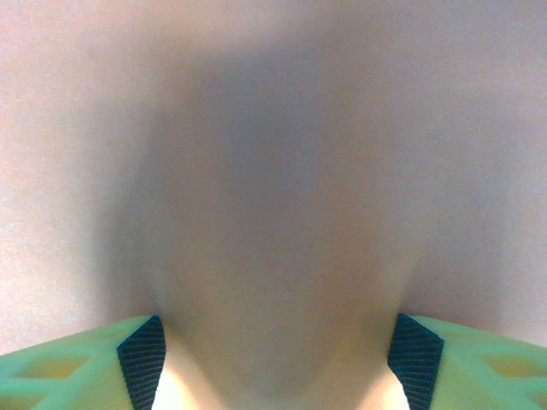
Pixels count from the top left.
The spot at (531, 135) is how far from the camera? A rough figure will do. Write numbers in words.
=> Eight centimetres.
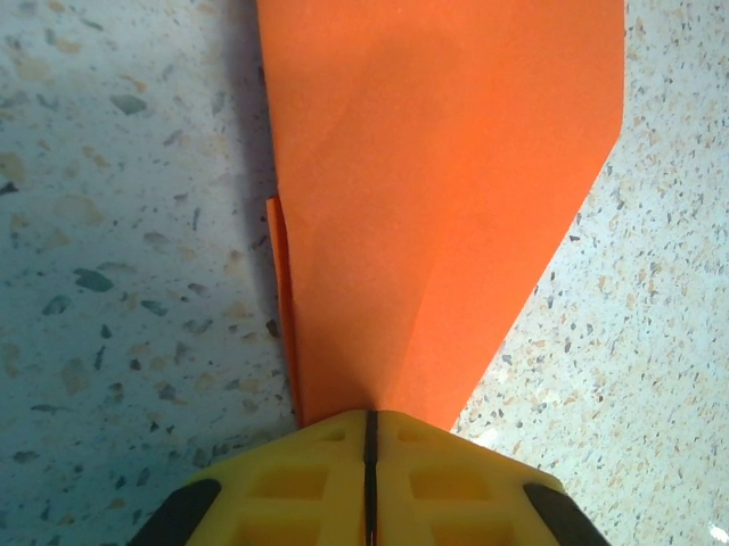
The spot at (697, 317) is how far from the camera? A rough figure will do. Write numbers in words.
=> Sixteen centimetres.
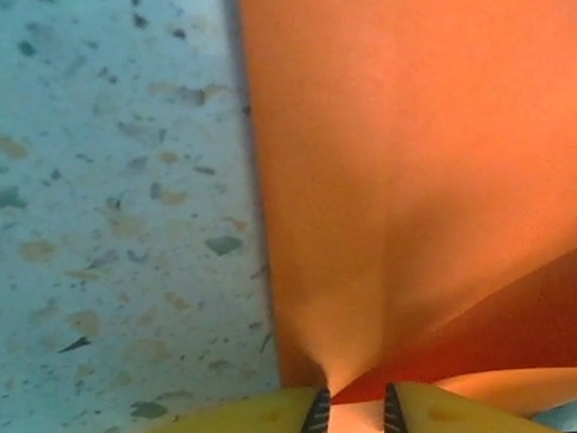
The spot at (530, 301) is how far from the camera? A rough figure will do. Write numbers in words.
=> Ten centimetres.
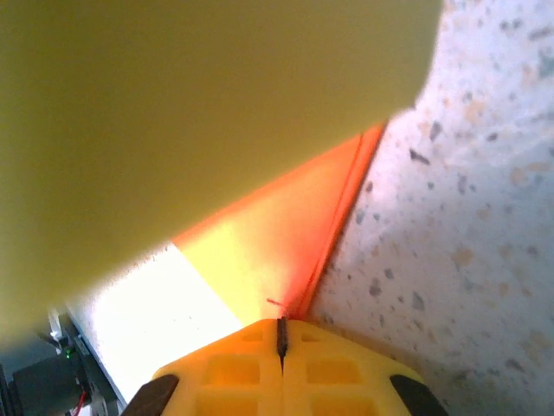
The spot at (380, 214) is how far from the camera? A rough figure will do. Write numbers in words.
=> Seven centimetres.
